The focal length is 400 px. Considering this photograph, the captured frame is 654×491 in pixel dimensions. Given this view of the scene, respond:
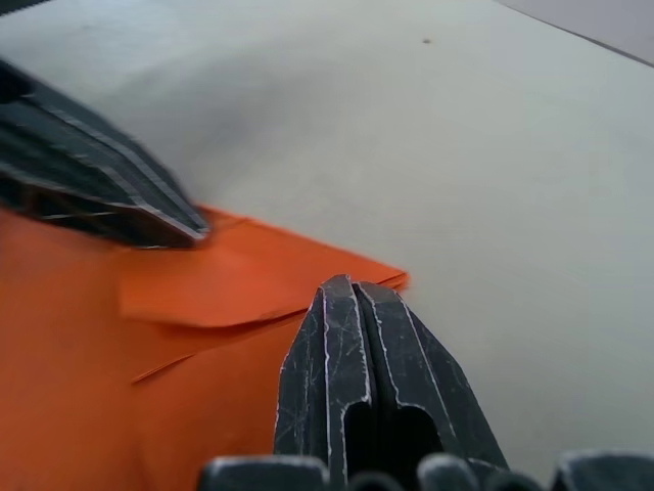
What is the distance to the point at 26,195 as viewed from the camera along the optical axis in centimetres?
10.3

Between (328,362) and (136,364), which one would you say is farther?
(136,364)

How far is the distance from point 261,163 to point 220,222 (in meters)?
0.031

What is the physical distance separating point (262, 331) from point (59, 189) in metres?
0.064

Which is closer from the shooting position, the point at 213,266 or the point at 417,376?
the point at 417,376

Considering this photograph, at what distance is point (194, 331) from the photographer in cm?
10.4

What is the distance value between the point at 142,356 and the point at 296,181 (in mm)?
76

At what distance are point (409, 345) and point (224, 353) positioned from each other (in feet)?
0.177

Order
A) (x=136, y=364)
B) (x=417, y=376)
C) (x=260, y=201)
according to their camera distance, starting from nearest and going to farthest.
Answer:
(x=417, y=376) → (x=136, y=364) → (x=260, y=201)

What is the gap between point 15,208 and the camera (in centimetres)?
10.5

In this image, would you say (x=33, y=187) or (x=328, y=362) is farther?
(x=33, y=187)

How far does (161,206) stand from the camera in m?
0.115

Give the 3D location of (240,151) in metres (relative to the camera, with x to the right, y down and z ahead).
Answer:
(-0.033, -0.034, 0.152)

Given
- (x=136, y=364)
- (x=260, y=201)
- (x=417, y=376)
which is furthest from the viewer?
(x=260, y=201)

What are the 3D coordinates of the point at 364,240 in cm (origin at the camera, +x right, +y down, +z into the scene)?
(1.2, -0.1, 12.9)

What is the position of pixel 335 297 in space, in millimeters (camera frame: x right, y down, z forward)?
(2, 11, 80)

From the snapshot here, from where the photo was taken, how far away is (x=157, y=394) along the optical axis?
96mm

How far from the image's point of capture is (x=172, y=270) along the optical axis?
4.69 inches

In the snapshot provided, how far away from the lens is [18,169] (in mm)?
98

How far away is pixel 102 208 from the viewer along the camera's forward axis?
0.108 metres

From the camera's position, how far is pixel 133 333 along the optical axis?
105 mm
